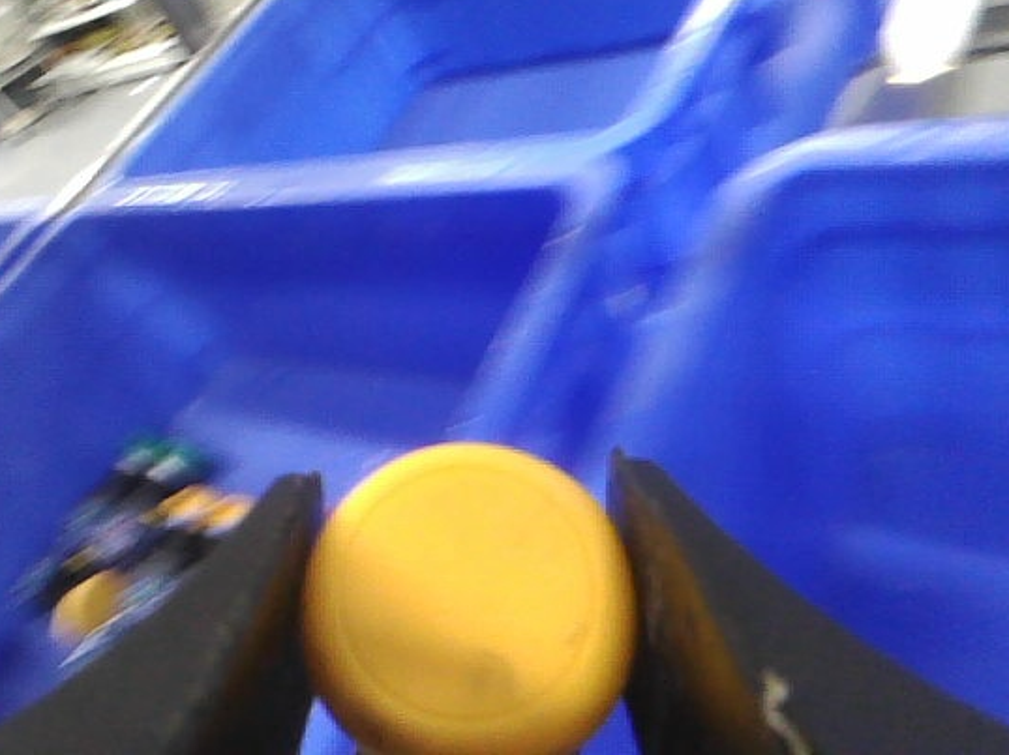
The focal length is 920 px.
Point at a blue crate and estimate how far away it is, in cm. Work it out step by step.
Position in the image: (644, 6)
Opposite edges: (248, 20), (876, 20)
Apparent size = 876 − 248 = 628 px
Actual size ≈ 44.3 cm
Distance = focal length × actual size / apparent size = 920 × 44.3 / 628 = 64.9 cm
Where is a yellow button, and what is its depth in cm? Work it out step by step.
Position in the image: (467, 594)
Opposite edges: (306, 599), (632, 599)
Apparent size = 632 − 306 = 326 px
Actual size ≈ 3.5 cm
Distance = focal length × actual size / apparent size = 920 × 3.5 / 326 = 9.9 cm
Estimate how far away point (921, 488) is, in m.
0.374
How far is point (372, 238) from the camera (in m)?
0.465
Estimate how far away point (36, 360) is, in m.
0.595
